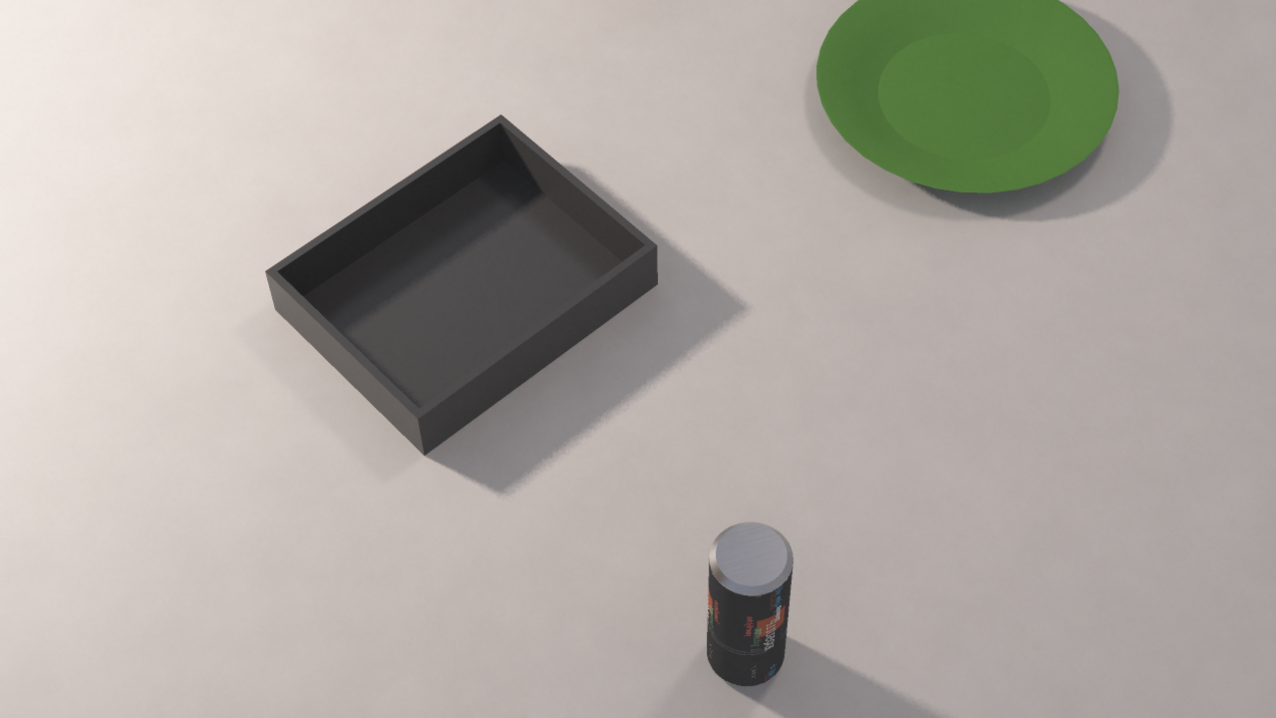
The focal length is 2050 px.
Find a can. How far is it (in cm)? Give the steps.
Position in the image: (748, 603)
Edge pixels: (708, 603), (789, 605)
Apparent size = √((789 − 708)² + (605 − 603)²) = 81 px
Actual size ≈ 5.1 cm
Depth = focal length × actual size ÷ apparent size = 2050 × 5.1 ÷ 81 = 129.1 cm
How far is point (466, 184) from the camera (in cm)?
163.7
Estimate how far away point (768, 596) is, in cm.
127.9
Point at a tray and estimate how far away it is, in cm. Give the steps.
Position in the image: (463, 281)
Edge pixels: (336, 369), (585, 186)
Apparent size = √((585 − 336)² + (369 − 186)²) = 309 px
Actual size ≈ 23.9 cm
Depth = focal length × actual size ÷ apparent size = 2050 × 23.9 ÷ 309 = 158.6 cm
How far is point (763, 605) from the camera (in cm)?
128.6
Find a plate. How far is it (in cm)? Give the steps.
Position in the image: (968, 90)
Edge pixels: (819, 96), (1117, 96)
Apparent size = 1117 − 819 = 298 px
Actual size ≈ 24.1 cm
Depth = focal length × actual size ÷ apparent size = 2050 × 24.1 ÷ 298 = 165.8 cm
